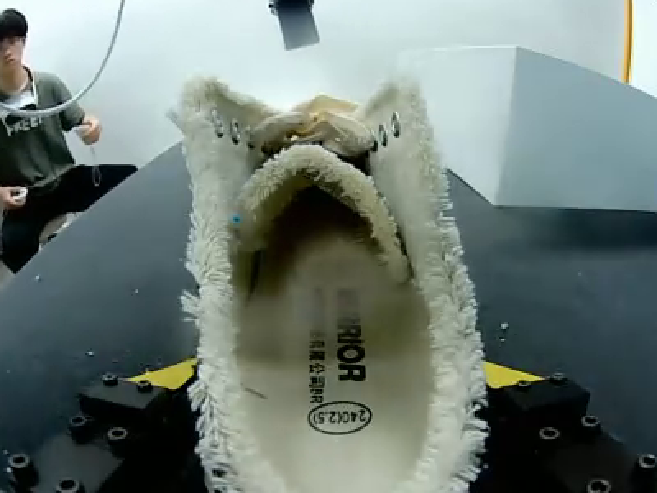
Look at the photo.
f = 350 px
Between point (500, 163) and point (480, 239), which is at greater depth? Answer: point (500, 163)
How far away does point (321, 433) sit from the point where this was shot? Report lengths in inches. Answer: 3.3
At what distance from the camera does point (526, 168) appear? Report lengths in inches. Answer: 10.3
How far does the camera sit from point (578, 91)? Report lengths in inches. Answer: 8.8
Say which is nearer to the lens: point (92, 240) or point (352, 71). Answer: point (92, 240)
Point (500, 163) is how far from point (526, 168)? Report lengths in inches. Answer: 1.1
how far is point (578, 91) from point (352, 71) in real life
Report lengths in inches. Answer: 49.9
